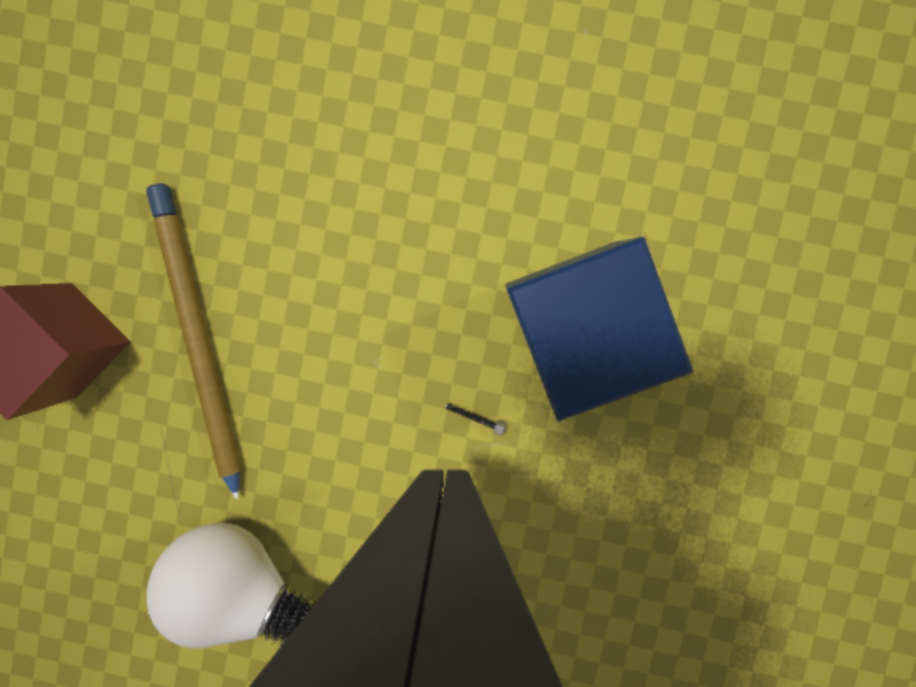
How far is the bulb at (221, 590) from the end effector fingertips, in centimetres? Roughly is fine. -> The bulb at (221, 590) lies roughly 8 centimetres from the fingertips.
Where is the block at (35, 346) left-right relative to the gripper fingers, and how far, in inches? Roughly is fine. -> Lining my fingers up with the block at (35, 346) takes a sideways move of 5 inches to the left.
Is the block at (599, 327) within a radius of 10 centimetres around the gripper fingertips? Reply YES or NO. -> YES.
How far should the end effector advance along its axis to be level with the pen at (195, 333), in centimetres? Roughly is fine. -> The fingertips would come level with the pen at (195, 333) after a forward move of 5 centimetres.
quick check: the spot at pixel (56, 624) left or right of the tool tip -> Aligning the TCP with the spot at pixel (56, 624) requires a shift to the left.
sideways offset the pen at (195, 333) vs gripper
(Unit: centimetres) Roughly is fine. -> To be in line with the pen at (195, 333), the fingertips should slide 9 centimetres to the left.
